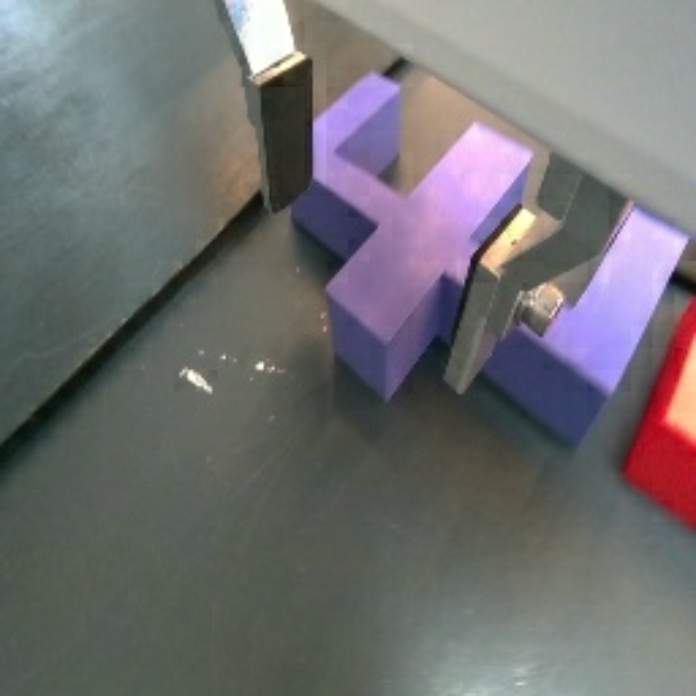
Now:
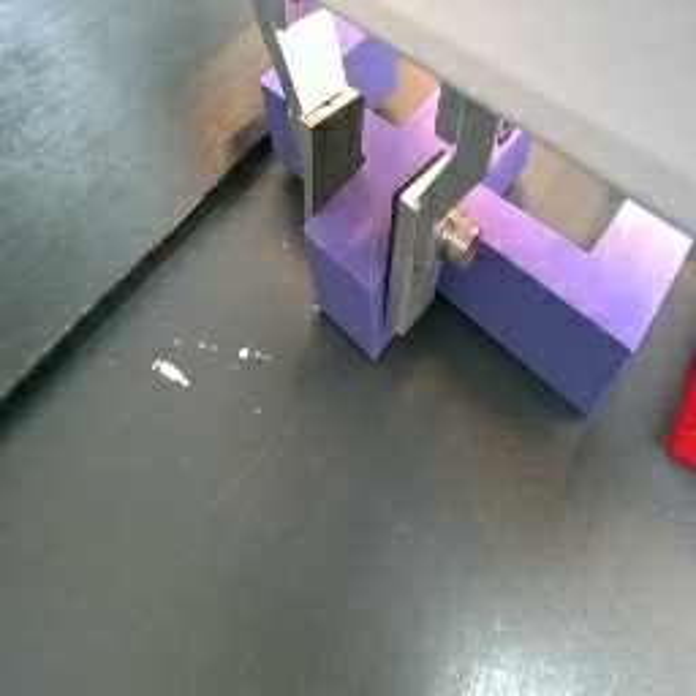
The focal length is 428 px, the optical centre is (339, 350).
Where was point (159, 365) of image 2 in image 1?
[186, 373]
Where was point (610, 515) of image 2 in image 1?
[568, 525]
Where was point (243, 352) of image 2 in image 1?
[259, 365]
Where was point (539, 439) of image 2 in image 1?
[512, 456]
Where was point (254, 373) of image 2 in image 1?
[268, 385]
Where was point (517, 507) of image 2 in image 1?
[490, 514]
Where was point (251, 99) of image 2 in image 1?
hidden
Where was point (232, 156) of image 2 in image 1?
[253, 186]
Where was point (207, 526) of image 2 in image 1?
[227, 514]
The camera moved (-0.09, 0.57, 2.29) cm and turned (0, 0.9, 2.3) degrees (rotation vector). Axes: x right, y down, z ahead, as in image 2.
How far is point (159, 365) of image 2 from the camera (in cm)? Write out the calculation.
In image 1: (186, 373)
Lens distortion: small
With the camera's turn undone = (186, 373) rotated by (0, -0.9, -2.3) degrees = (179, 379)
Shift in x = 179 - 159 = 20 px
Pixels from centre = 179 - 339 = -160 px
Depth = (focal length × move right - pixels from centre × move ahead) / shift = (428 × (-0.09) - (-160) × 2.29) / 20 = (-38.52 - (-366.4)) / 20 = 327.88 / 20 = 16.4 cm
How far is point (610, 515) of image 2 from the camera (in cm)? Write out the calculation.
In image 1: (568, 525)
Lens distortion: small, but non-square pixels can throw off triangulation
Depth ≈ 12.1 cm
